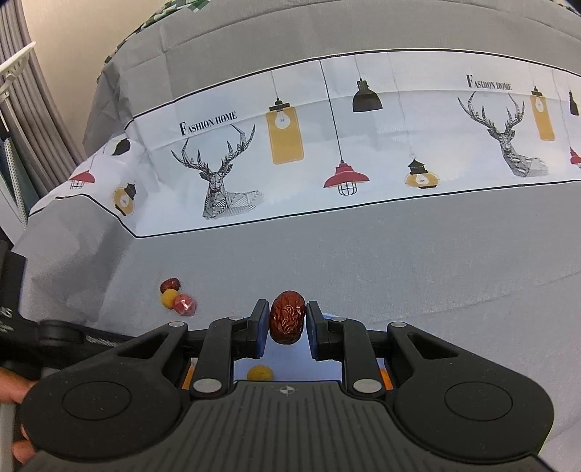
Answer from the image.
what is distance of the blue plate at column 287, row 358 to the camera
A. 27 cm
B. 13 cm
A
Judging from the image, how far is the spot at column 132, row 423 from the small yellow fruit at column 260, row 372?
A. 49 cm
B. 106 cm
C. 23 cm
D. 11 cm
C
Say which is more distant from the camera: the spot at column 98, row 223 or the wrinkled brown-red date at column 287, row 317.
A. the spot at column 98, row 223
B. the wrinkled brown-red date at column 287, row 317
A
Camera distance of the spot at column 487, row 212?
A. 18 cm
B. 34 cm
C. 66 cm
B
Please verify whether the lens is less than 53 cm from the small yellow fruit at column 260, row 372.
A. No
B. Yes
B
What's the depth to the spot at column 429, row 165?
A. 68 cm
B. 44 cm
B
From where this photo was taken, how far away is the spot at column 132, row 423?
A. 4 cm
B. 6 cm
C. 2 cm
A
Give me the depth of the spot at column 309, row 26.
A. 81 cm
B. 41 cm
B
